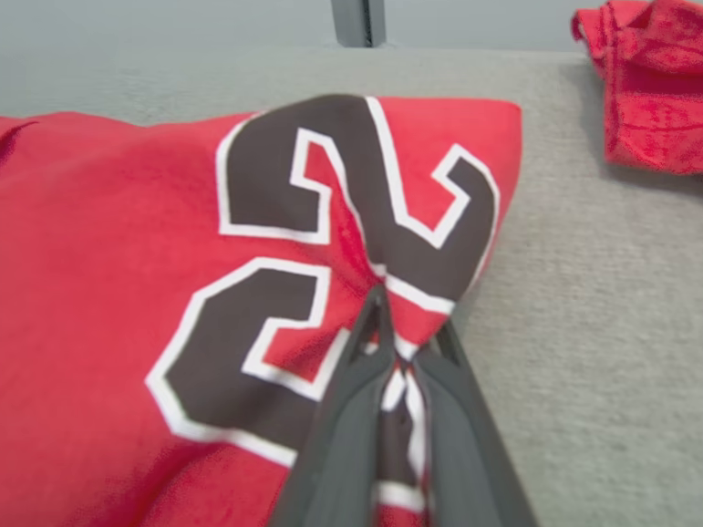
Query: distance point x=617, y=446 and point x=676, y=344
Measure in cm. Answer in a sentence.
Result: The distance of point x=617, y=446 from point x=676, y=344 is about 3.8 centimetres.
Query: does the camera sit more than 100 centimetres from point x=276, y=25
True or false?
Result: false
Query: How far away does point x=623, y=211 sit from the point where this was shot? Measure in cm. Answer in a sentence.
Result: From where the picture was taken, point x=623, y=211 is about 15.1 centimetres away.
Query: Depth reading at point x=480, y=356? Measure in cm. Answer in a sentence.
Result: The depth of point x=480, y=356 is 11.9 centimetres.
